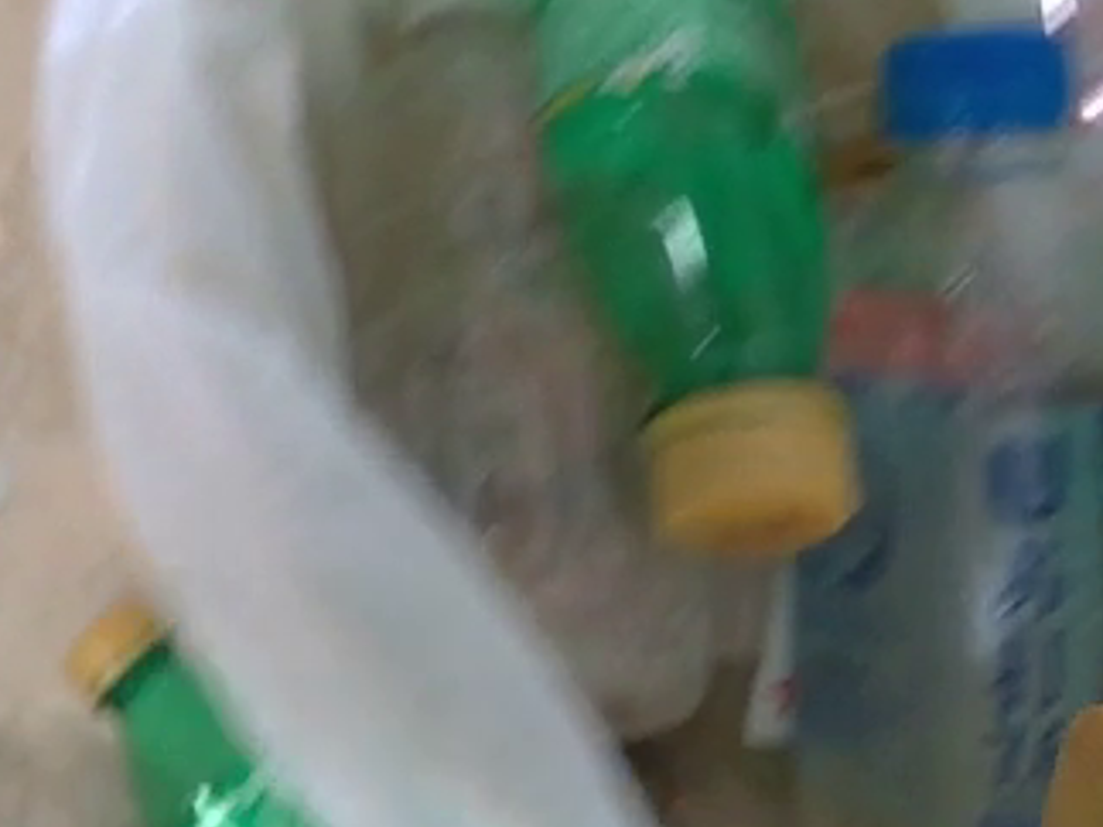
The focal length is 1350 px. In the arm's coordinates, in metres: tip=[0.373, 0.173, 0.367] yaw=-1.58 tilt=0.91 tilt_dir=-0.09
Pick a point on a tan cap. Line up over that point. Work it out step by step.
Tan cap: pixel (752, 469)
Where the gripper would land: (368, 816)
Gap right in the picture ≈ 0.059 m
Gap up in the picture ≈ 0.051 m
Picture right, in the arm's axes = (cos(yaw), sin(yaw)) = (cos(-1.58), sin(-1.58)) = (-0.009, -1.000)
Picture up, in the arm's axes = (-sin(yaw), cos(yaw)) = (1.000, -0.009)
Move = gap right · picture right + gap up · picture up = 0.059 · (-0.009, -1.000) + 0.051 · (1.000, -0.009) = (0.050, -0.059) m
Goal = tip + move = (0.373, 0.173) + (0.050, -0.059) = (0.423, 0.114) m
Length of the move = √(0.050² + (-0.059)²) = 0.077 m
Lined up to begin with (within 0.02 m)? 0.077 ≥ 0.02, so no
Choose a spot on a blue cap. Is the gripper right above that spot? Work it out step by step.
Blue cap: pixel (978, 87)
Where the gripper would land: (368, 816)
Gap right in the picture ≈ 0.107 m
Gap up in the picture ≈ 0.122 m
Picture right, in the arm's axes = (cos(yaw), sin(yaw)) = (cos(-1.58), sin(-1.58)) = (-0.009, -1.000)
Picture up, in the arm's axes = (-sin(yaw), cos(yaw)) = (1.000, -0.009)
Move = gap right · picture right + gap up · picture up = 0.107 · (-0.009, -1.000) + 0.122 · (1.000, -0.009) = (0.121, -0.108) m
Goal = tip + move = (0.373, 0.173) + (0.121, -0.108) = (0.494, 0.065) m
Length of the move = √(0.121² + (-0.108)²) = 0.162 m
Lined up (within 0.02 m)? 0.162 ≥ 0.02, so no
